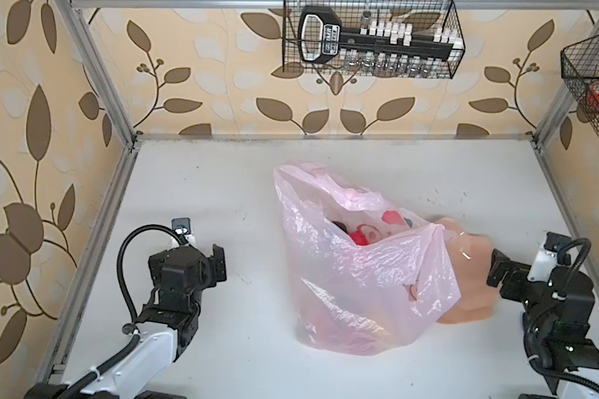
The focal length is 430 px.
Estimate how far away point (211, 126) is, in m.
1.244
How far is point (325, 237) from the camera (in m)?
0.739
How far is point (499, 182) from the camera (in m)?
1.140
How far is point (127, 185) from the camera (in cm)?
113.9
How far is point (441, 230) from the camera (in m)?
0.723
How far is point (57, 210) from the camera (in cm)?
94.6
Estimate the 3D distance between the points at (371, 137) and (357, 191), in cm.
57.2
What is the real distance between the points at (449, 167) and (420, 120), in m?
0.155
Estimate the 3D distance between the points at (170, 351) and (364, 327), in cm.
32.5
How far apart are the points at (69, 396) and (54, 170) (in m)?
0.646
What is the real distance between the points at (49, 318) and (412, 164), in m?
0.957
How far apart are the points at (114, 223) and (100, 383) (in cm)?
65.5
